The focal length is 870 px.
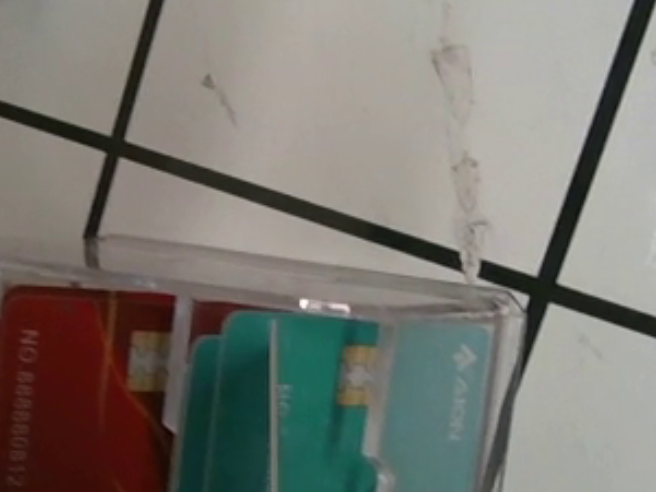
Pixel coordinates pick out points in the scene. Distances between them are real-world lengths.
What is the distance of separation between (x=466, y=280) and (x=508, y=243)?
0.43 inches

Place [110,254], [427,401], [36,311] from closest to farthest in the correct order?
[36,311] < [427,401] < [110,254]

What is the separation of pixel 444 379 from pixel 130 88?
3.83 inches

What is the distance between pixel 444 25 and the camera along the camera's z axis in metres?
0.178

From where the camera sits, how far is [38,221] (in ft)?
0.670

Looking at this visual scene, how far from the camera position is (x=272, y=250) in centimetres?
18.8

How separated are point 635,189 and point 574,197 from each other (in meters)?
0.011

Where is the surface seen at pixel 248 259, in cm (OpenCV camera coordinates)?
(-1.7, 0.3, 18.7)

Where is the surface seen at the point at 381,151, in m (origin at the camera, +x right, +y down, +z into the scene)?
(0.011, -0.019, 0.182)

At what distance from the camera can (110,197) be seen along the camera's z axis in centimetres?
19.9

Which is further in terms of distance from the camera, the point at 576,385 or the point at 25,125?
the point at 25,125

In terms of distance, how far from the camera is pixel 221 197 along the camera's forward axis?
0.627 ft

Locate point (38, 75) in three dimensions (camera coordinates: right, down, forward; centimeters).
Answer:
(-6.9, -4.1, 20.3)

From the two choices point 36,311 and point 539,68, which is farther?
point 539,68

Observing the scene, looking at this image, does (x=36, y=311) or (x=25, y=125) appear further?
(x=25, y=125)

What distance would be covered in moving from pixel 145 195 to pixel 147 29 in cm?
3.8

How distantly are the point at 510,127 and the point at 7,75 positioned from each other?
0.119 metres

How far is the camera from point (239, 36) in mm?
190

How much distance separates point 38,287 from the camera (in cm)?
13.6

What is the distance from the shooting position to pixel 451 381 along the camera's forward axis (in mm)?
162

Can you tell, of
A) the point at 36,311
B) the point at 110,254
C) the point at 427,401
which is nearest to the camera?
the point at 36,311

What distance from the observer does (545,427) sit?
173 millimetres
